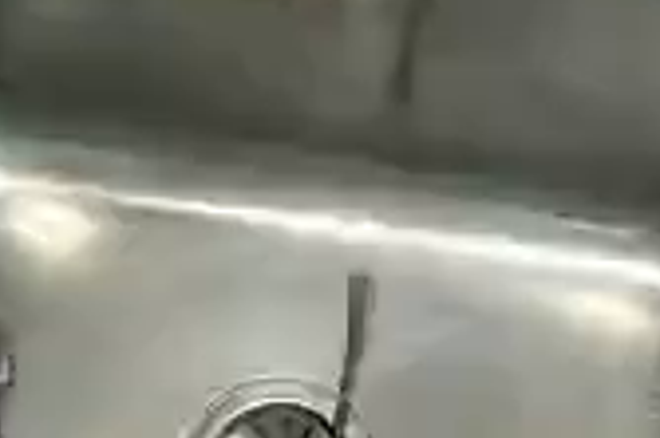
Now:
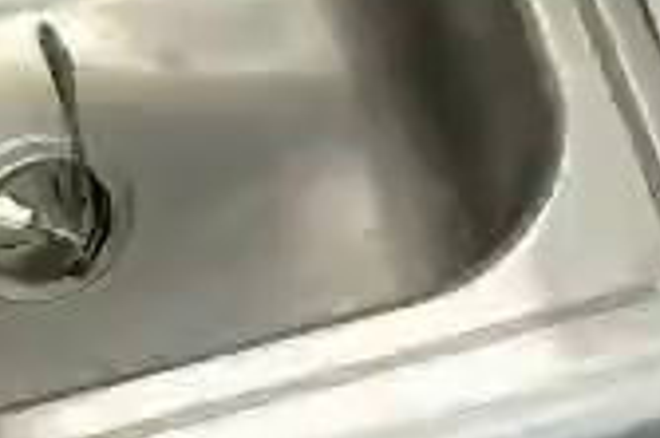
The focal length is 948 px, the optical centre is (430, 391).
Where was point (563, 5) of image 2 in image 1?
out of view
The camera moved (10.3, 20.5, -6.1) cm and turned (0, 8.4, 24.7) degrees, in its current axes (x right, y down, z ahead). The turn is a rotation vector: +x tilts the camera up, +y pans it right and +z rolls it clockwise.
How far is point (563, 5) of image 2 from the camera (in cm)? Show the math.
Match in image 1: out of view, so can't triangulate
Depth ≈ 38.1 cm
